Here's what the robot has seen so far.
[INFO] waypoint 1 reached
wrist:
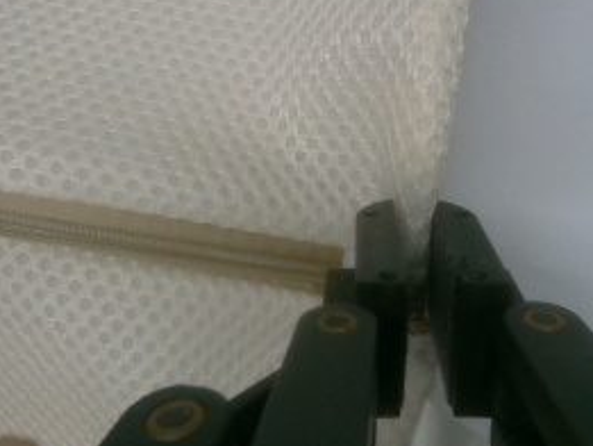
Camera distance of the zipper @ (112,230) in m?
0.123 m

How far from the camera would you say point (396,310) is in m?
0.076 m

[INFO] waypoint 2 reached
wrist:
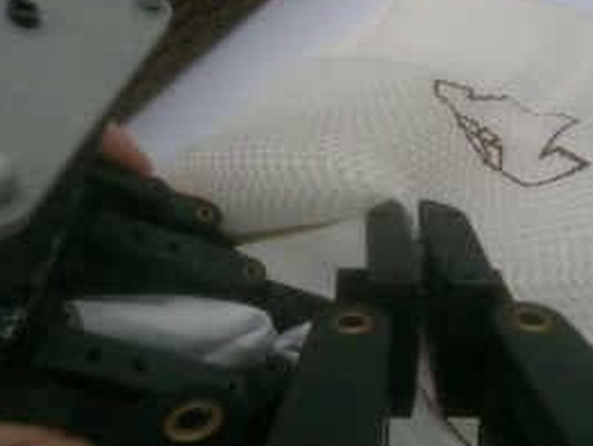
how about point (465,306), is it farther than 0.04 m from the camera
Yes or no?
Yes

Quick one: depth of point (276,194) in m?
0.143 m

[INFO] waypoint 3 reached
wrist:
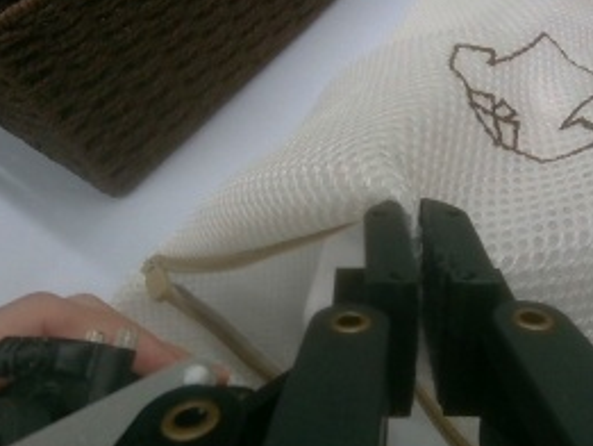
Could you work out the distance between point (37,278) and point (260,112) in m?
0.161 m

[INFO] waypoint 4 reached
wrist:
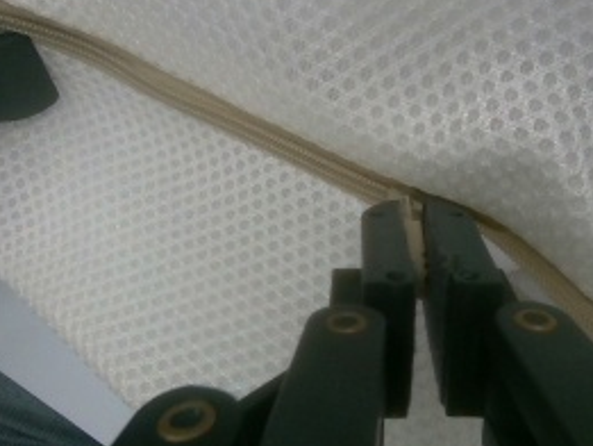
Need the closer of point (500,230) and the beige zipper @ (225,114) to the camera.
Point (500,230)

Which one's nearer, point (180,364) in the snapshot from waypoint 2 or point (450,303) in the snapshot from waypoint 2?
Point (450,303) in the snapshot from waypoint 2

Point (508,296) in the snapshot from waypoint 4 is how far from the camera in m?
0.072 m

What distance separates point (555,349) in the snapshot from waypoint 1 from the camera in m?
0.059 m

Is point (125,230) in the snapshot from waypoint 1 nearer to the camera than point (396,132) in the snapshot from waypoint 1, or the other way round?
Point (396,132) in the snapshot from waypoint 1

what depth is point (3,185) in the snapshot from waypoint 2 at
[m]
0.074 m

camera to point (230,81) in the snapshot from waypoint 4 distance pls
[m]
0.128 m

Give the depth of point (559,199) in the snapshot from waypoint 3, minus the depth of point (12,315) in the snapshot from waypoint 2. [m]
0.032 m

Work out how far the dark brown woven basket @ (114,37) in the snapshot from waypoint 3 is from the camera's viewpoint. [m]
0.262 m

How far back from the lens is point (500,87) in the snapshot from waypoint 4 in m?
0.105 m

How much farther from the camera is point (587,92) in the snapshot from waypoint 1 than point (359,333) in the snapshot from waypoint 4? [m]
0.062 m

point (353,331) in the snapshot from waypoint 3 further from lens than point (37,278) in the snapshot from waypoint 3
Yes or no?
No

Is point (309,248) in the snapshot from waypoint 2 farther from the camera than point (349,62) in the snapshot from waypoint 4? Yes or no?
Yes

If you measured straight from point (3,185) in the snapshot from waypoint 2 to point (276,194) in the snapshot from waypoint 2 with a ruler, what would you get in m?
0.078 m

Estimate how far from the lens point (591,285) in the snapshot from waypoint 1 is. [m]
0.140 m

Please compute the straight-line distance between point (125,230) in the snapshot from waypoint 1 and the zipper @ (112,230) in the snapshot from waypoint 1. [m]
0.003 m

